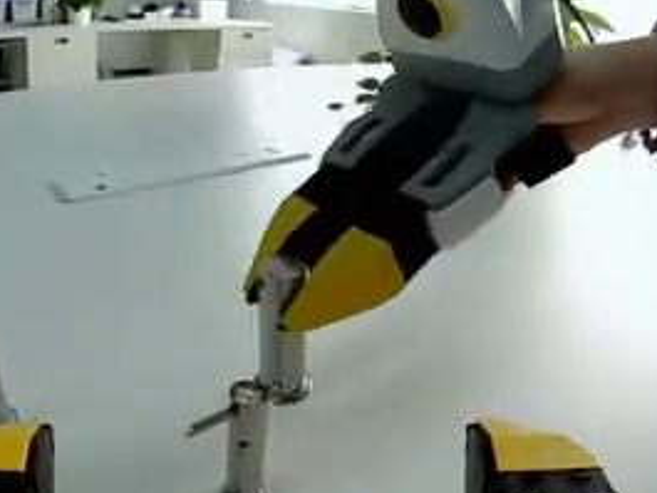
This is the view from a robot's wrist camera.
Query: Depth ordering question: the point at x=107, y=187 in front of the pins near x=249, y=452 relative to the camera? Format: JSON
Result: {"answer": false}
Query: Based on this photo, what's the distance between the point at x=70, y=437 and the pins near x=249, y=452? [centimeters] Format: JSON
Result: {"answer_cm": 9.5}
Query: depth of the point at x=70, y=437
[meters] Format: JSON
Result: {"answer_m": 0.207}
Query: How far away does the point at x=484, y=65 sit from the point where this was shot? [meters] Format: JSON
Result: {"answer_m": 0.198}
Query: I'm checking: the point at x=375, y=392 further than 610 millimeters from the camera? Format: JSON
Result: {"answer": false}
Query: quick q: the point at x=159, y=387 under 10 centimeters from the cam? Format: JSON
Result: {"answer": false}
